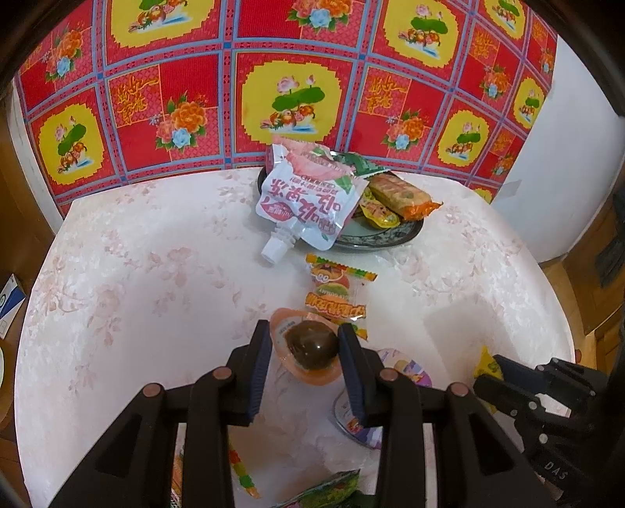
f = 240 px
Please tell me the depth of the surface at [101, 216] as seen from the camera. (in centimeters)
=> Maybe 19.3 cm.
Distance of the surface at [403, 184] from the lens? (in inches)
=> I'd say 9.0 in.
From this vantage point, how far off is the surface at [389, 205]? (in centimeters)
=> Roughly 22.6 cm from the viewpoint.
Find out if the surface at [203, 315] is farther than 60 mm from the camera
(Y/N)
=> Y
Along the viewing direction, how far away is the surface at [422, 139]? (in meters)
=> Somewhere near 0.291 m.
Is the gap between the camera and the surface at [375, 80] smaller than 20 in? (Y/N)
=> Y
